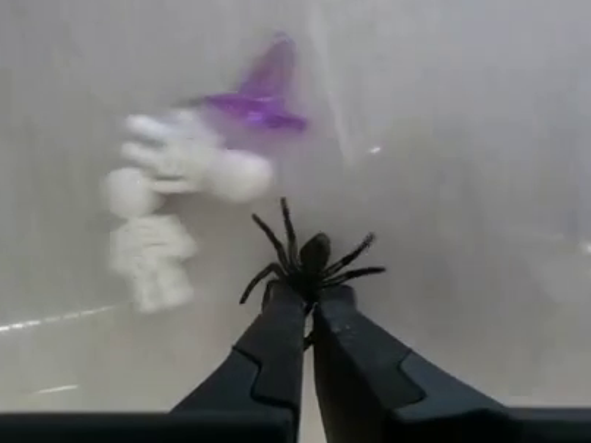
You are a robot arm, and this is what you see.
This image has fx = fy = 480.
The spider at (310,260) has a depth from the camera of 11 cm.
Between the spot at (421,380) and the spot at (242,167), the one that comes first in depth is the spot at (421,380).
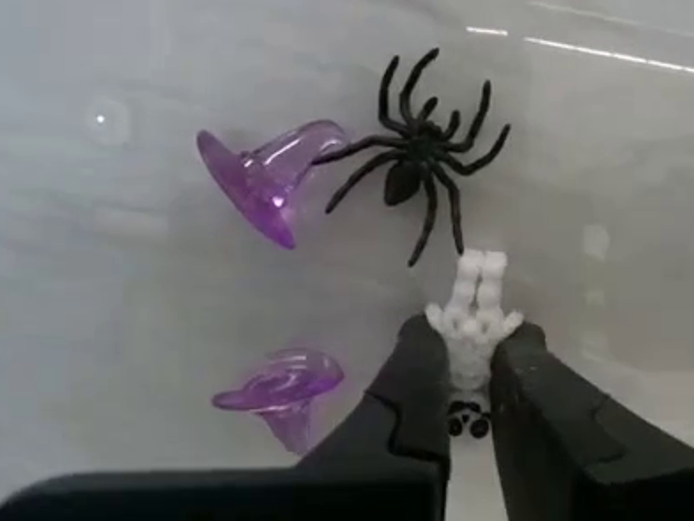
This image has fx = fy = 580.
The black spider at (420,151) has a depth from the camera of 10 cm.
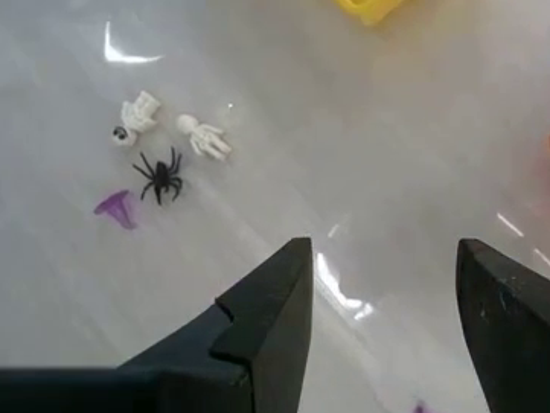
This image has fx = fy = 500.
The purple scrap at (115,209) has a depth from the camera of 32 cm.
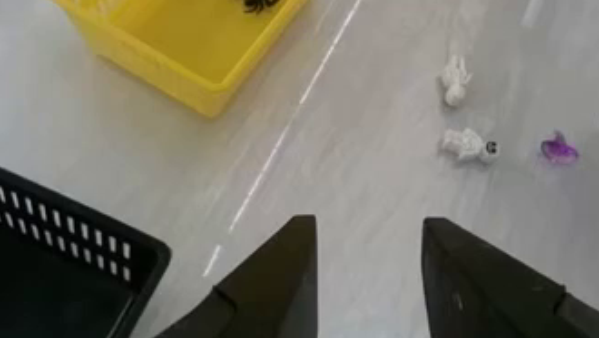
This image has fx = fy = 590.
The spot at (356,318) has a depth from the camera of 31 cm.
